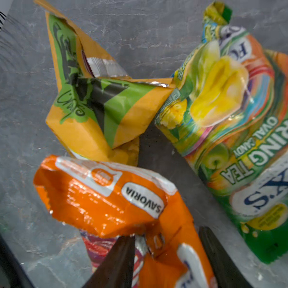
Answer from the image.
**can u tell if the orange-multicolour candy packet at (102, 199) is left or right of gripper
Tell me briefly.**
Left, no doubt.

**Work out how far the orange-multicolour candy packet at (102, 199) is from the camera's viewpoint. Tell me briefly.**
Close to 2.9in.

